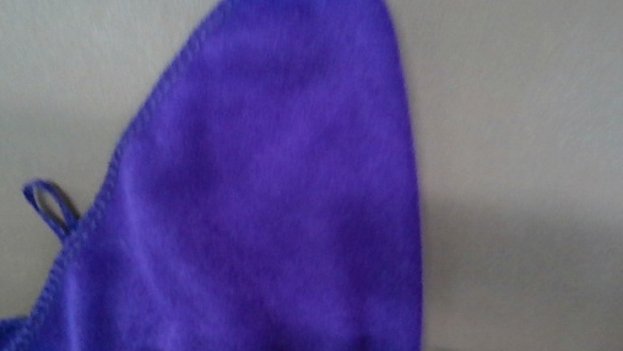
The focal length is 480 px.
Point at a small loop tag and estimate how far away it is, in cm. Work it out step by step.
Position in the image: (50, 206)
Opposite edges: (33, 181), (73, 228)
Apparent size = sqrt((73 - 33)**2 + (228 - 181)**2) = 62 px
Real size ~ 2.2 cm
Depth = focal length * real size / apparent size = 480 * 2.2 / 62 = 17.0 cm
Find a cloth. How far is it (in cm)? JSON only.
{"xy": [263, 271], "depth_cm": 16.1}
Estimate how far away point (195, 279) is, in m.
0.160
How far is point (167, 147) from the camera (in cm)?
15.9
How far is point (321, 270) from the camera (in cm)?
16.1
